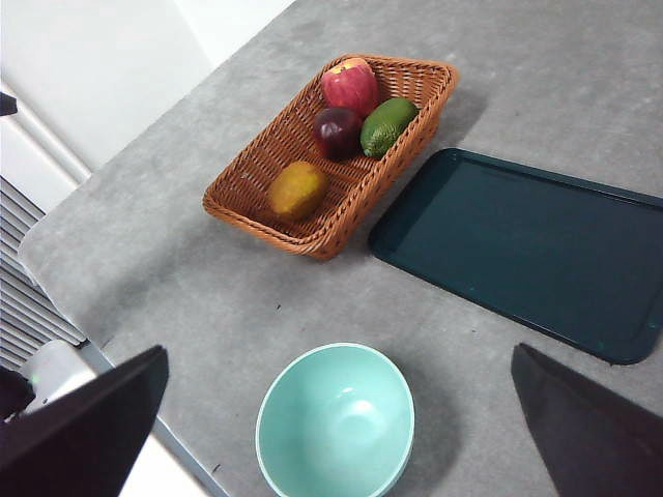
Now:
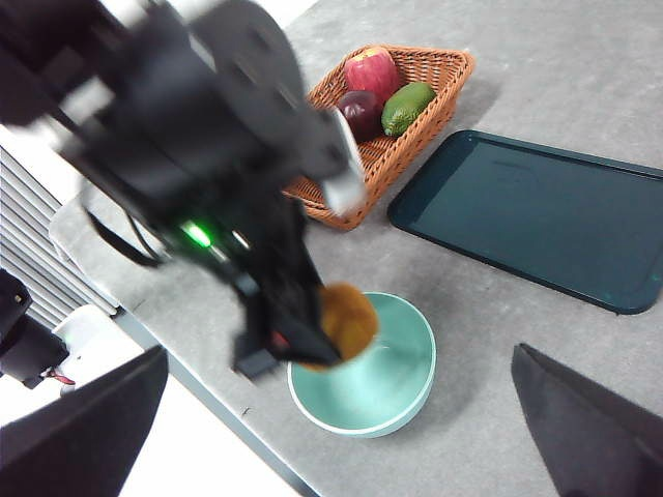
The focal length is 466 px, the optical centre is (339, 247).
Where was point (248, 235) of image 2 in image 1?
moved
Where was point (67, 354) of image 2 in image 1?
[33, 397]
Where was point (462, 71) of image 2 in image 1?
[445, 87]
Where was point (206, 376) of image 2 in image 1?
[176, 426]
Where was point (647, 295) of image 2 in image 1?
[644, 344]
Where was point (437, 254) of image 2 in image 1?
[420, 289]
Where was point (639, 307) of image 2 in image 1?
[634, 357]
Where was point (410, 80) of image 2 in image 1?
[392, 92]
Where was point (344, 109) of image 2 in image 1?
[321, 128]
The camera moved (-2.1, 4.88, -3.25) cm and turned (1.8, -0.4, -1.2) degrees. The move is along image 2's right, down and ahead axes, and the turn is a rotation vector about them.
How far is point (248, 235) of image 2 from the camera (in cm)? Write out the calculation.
Same point in image 1: it moved, so can't triangulate
Depth: about 23.0 cm
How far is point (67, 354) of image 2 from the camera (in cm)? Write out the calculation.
Same point in image 1: (33, 397)
Lens distortion: small
Corrected for the turn = (33, 397) rotated by (-1.8, 0.4, 1.2) degrees = (31, 406)
Parallax in y = 406 - 354 = 52 px
Pixels from centre = 406 - 247 = 159 px
Depth = (focal length * move down - pixels from centre * move ahead) / parallax = (466 * 4.88 - 159 * (-3.25)) / 52 = (2274.08 - (-516.75)) / 52 = 2790.83 / 52 = 53.7 cm
